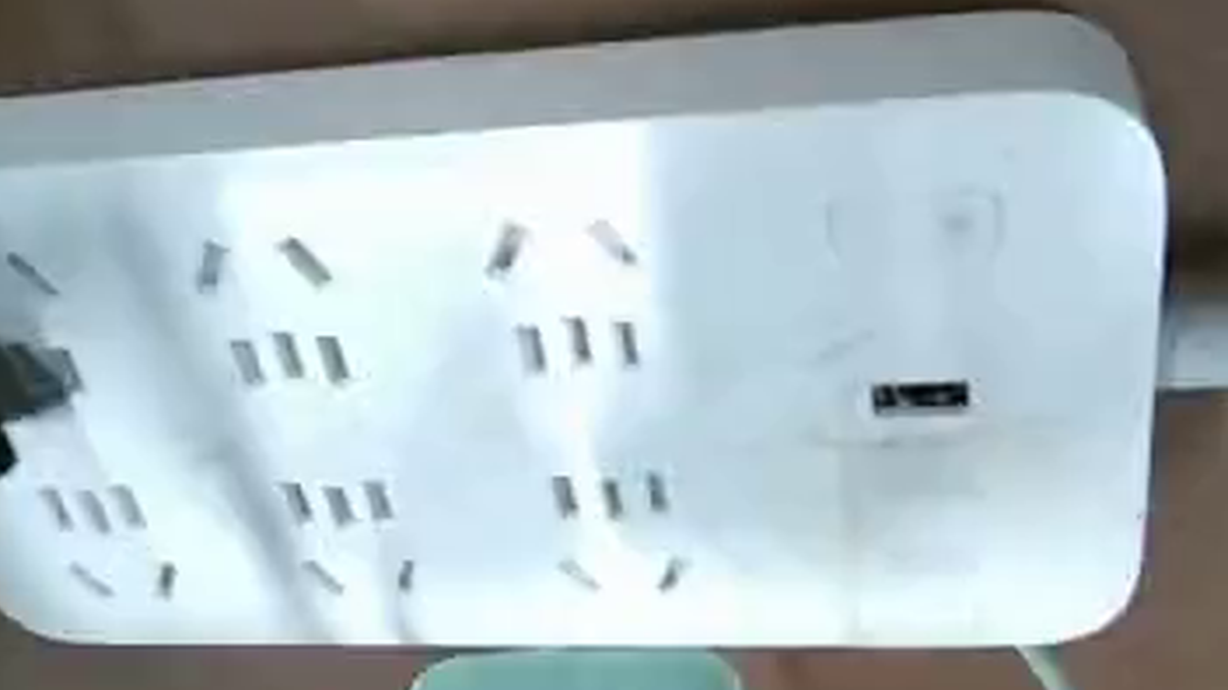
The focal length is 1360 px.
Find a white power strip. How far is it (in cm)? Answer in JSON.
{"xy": [732, 341], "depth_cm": 17.5}
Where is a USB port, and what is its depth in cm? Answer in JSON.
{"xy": [925, 394], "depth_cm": 17.5}
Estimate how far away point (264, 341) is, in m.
0.184
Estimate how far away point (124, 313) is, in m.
0.185
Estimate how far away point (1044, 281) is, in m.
0.165
